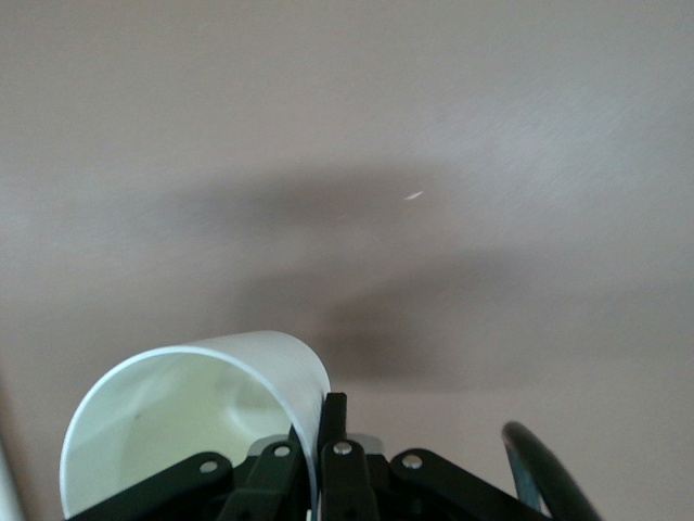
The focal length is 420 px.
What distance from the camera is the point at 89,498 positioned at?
0.423 feet

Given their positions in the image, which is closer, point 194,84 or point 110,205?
point 194,84

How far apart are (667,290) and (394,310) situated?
5.38 inches

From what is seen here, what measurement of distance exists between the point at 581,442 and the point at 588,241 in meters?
0.110

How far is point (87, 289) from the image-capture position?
260 mm

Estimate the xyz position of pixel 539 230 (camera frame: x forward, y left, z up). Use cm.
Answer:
(21.2, -9.6, 1.6)

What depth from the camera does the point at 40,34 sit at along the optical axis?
9.30 inches

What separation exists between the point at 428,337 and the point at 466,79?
0.134 meters

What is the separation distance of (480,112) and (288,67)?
0.101 meters

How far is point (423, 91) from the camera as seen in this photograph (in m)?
0.210

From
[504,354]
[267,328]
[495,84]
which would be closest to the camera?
[495,84]

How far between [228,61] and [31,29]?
0.390 feet

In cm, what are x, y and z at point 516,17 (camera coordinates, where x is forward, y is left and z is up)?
(19.8, -7.9, 11.6)

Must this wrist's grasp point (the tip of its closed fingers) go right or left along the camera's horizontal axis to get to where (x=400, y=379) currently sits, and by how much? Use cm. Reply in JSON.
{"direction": "right", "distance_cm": 4.0}

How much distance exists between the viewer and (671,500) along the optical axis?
0.224 m

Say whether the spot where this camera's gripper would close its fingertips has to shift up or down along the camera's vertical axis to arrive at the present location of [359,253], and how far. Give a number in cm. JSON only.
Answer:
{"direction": "up", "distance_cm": 6.5}

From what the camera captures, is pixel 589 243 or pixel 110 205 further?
pixel 110 205

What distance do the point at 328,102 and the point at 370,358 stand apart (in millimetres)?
141

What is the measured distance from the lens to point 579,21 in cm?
19.4

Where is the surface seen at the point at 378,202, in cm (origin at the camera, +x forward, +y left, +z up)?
(22.3, -1.6, 3.2)

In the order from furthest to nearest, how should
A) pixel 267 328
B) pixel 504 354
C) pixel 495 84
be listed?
pixel 267 328 → pixel 504 354 → pixel 495 84

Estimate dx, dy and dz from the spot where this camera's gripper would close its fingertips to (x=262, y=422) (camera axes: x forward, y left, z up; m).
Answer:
(0.038, 0.031, -0.018)

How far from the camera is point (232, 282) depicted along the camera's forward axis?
244 millimetres

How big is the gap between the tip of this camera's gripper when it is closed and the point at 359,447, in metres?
0.047

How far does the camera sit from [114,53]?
9.11 inches

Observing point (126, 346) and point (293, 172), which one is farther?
point (126, 346)

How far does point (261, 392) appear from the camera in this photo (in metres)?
0.202
